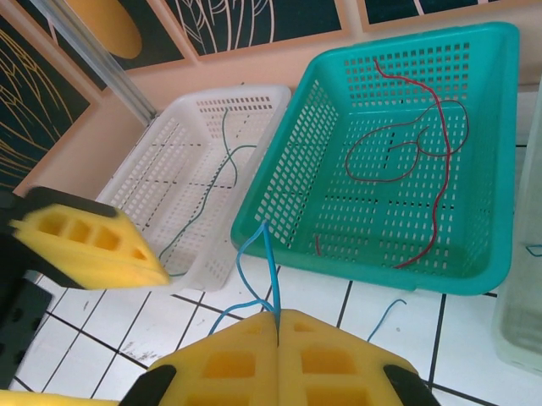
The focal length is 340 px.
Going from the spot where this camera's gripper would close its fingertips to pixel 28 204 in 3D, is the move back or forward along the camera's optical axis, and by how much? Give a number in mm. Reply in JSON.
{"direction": "forward", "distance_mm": 53}

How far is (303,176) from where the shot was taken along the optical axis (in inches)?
18.58

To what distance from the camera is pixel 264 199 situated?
40.9 centimetres

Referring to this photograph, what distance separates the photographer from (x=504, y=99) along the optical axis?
0.330 meters

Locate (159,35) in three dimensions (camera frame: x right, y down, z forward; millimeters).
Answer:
(-226, -347, 675)

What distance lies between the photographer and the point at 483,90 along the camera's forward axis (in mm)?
430

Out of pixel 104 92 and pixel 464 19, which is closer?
pixel 464 19

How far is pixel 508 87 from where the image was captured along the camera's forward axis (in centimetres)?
33.7

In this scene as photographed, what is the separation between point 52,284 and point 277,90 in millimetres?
550

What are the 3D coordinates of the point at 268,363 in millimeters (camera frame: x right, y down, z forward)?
(0, 30, 64)

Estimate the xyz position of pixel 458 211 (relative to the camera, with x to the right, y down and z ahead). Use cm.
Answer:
(22.0, 0.5, 39.0)

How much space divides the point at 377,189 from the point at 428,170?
70 millimetres

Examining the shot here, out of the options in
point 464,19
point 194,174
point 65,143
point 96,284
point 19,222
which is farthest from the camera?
point 65,143

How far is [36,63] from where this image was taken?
27.32 inches

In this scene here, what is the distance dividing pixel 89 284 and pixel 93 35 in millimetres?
783

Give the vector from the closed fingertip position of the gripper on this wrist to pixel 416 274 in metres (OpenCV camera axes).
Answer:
(0.116, 0.021, 0.176)

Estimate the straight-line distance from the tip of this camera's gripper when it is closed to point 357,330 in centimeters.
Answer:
30.4

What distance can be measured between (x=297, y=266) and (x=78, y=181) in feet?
2.233

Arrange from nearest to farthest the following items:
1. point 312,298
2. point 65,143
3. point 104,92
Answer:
1. point 312,298
2. point 65,143
3. point 104,92

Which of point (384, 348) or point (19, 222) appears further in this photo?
point (384, 348)

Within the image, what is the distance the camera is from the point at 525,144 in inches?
15.91

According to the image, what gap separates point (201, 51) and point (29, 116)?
0.386 m

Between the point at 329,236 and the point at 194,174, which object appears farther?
the point at 194,174

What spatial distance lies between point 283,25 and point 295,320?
571 millimetres

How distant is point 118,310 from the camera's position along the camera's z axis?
0.525m

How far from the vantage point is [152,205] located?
0.604 m

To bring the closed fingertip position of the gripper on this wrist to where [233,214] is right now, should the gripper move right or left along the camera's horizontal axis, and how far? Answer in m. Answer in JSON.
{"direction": "left", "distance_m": 0.048}
